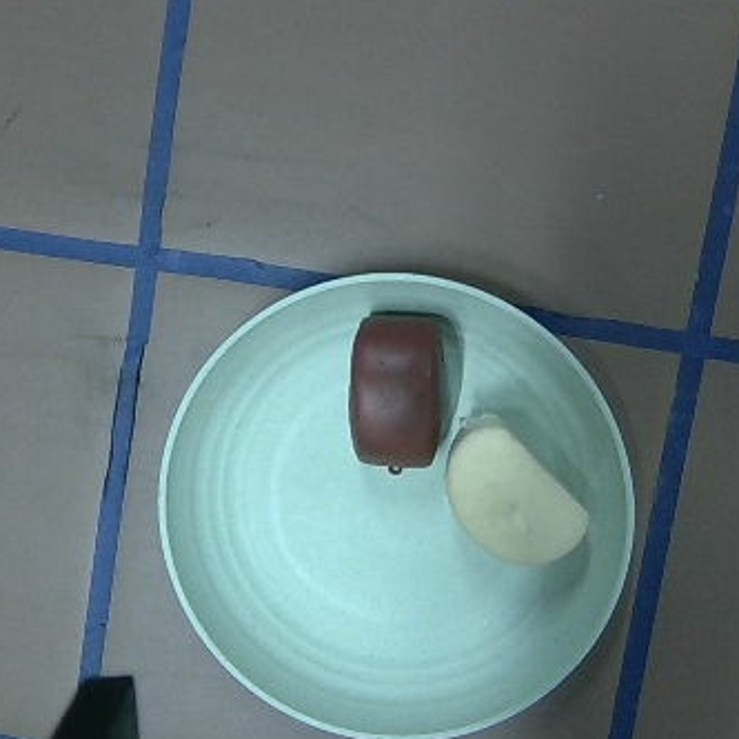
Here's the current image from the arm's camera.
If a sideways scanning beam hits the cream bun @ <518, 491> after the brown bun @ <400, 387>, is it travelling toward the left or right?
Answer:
Right
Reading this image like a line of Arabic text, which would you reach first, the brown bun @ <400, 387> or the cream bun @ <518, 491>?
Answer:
The cream bun
